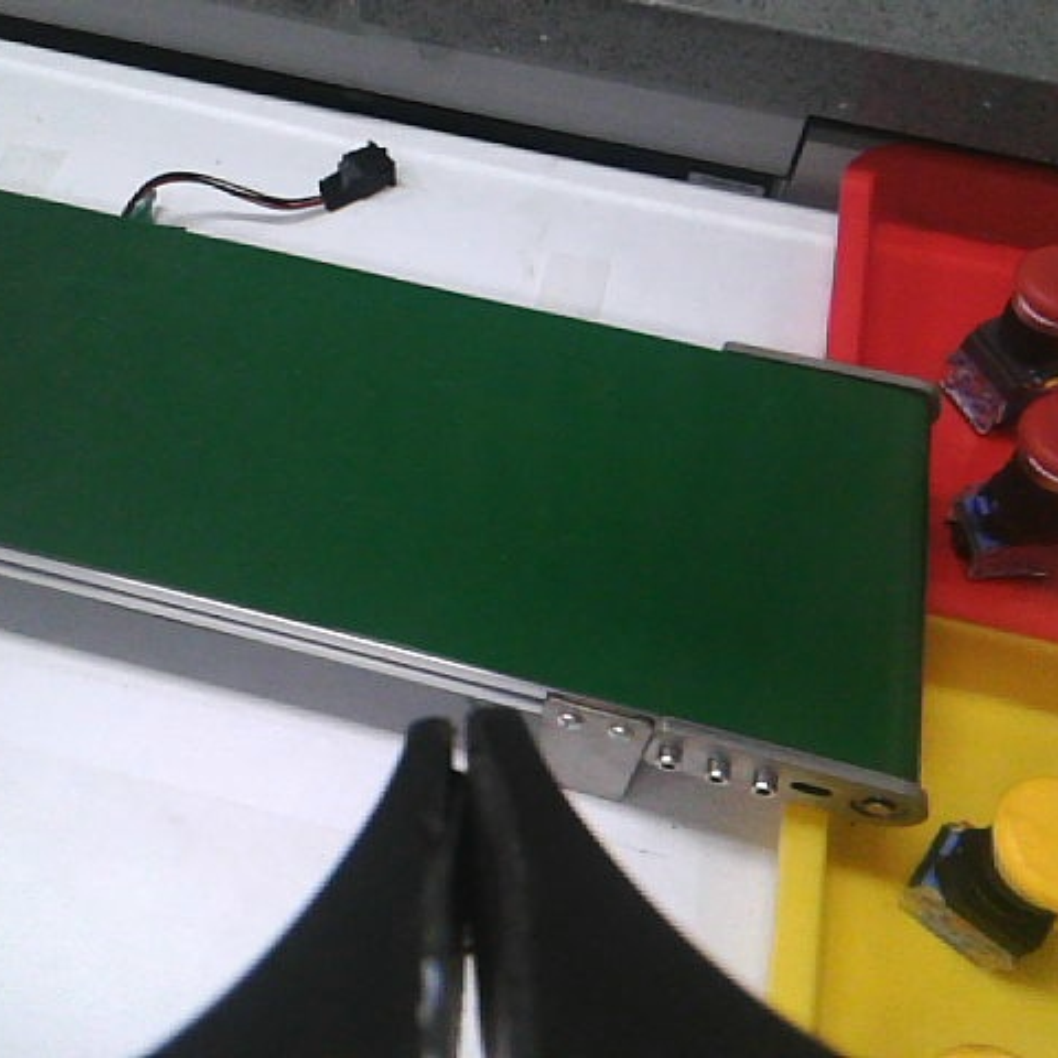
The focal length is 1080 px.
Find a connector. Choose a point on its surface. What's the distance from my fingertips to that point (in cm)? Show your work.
Where the fingertips would meet: at (483, 801), depth ≈ 11.7 cm
Connector: at (362, 175), depth ≈ 53.9 cm
Ahead = object depth - fingertip depth = 53.9 - 11.7 = 42.2 cm
Right of the fingertips ≈ -4.9 cm
Down from the fingertips ≈ -19.5 cm
Straight-line distance = √(ahead² + right² + down²) = √(42.2² + (-4.9)² + (-19.5)²) = 46.7 cm
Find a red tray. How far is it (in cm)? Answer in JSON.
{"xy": [940, 225], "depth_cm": 53.1}
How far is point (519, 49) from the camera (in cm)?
51.3
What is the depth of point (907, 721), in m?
0.324
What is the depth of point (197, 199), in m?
0.539
